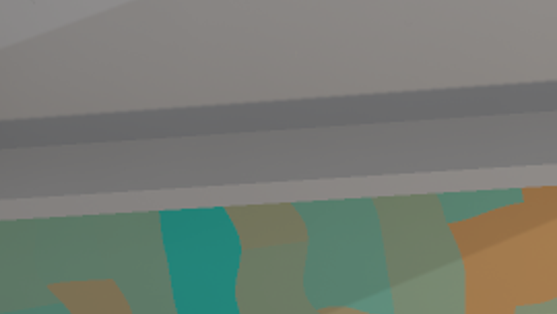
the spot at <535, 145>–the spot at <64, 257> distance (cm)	15
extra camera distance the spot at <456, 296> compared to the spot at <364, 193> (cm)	5
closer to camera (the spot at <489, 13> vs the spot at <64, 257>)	spot at <489, 13>
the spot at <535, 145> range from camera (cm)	28
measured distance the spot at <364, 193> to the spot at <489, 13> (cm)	6
